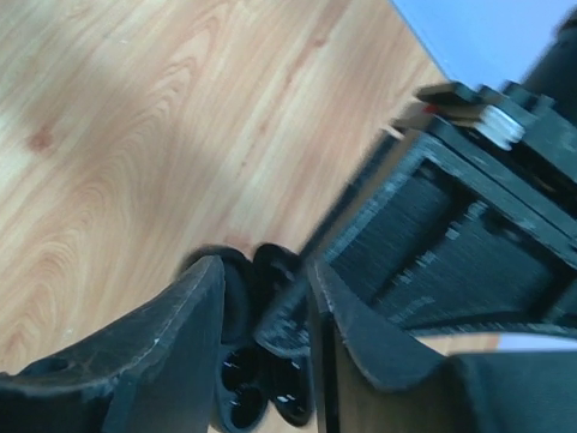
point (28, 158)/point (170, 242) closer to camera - point (28, 158)
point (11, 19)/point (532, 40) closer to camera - point (11, 19)
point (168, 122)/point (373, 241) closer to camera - point (373, 241)
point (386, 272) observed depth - 15.1 centimetres
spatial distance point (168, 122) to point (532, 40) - 46.3 centimetres
